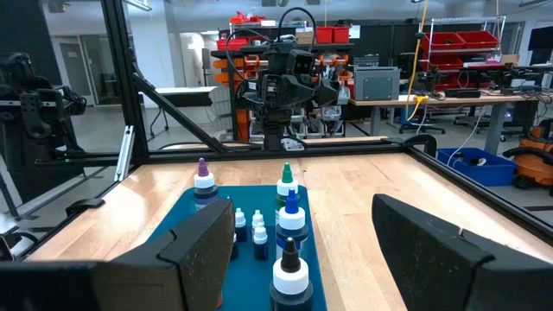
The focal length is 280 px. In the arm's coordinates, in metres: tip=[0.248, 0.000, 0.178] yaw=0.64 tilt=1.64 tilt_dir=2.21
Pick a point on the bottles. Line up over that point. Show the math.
Bottles: pixel (289, 226)
Spot straight below the gripper: below the image
Gap right in the image: about -0.002 m
Gap up in the image: about 0.148 m
Image right, in the arm's axes = (cos(yaw), sin(yaw)) = (cos(0.64), sin(0.64)) = (0.802, 0.597)
Image up, in the arm's axes = (-sin(yaw), cos(yaw)) = (-0.597, 0.802)
Move = gap right * image right + gap up * image up = -0.002 * (0.802, 0.597) + 0.148 * (-0.597, 0.802) = (-0.090, 0.118) m
Target = tip + move = (0.248, 0.000) + (-0.090, 0.118) = (0.158, 0.118) m
Distance to move = sqrt((-0.090)^2 + 0.118^2) = 0.148 m
Lined up before moving (within 0.02 m)? 0.148 >= 0.02, so no
